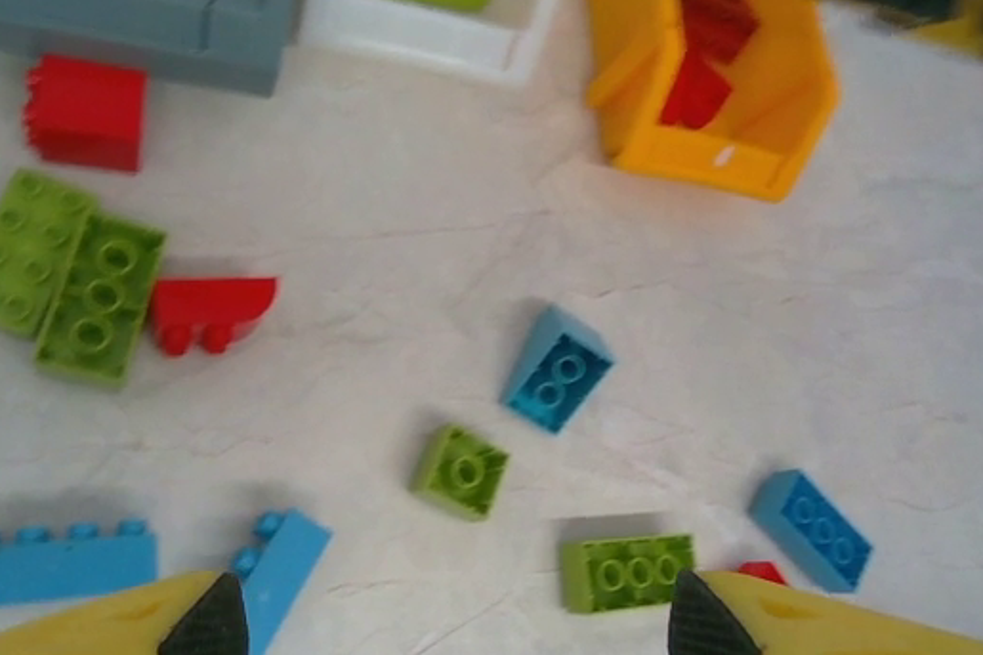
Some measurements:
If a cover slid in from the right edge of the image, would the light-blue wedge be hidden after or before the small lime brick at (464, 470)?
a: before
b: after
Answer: b
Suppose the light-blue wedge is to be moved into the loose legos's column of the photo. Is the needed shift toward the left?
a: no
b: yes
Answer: a
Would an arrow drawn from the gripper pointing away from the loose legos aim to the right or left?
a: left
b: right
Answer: a
